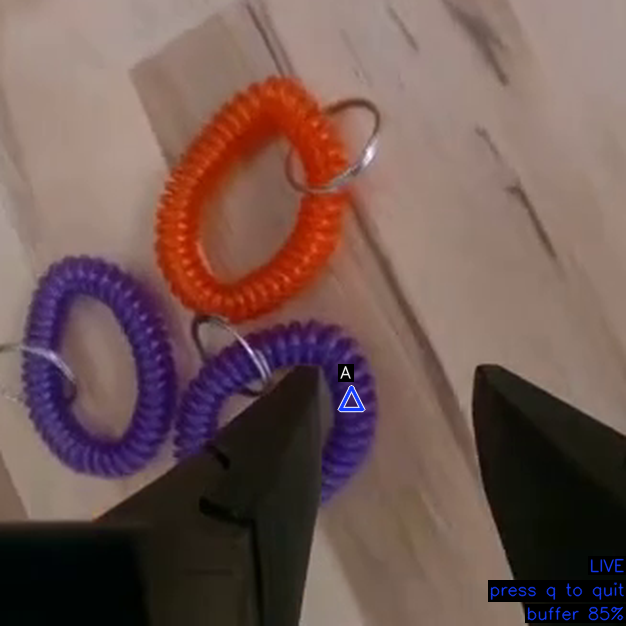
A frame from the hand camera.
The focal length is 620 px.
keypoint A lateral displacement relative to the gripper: 0.4 in to the left.
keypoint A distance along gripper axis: 1.2 in.
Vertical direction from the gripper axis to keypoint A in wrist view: Down.
